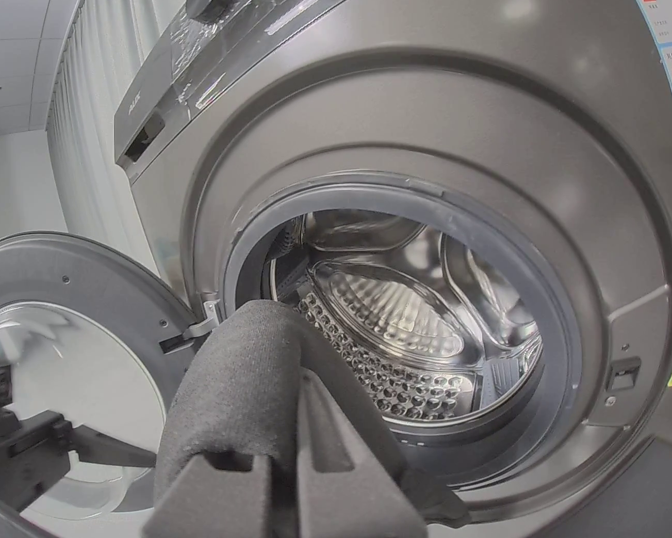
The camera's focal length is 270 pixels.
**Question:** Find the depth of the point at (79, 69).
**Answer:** 1.198 metres.

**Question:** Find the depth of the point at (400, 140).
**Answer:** 0.142 metres.

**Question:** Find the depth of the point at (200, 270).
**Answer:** 0.296 metres.

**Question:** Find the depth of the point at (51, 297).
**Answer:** 0.206 metres.

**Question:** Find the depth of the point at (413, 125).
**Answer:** 0.134 metres.

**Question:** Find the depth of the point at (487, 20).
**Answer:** 0.088 metres.

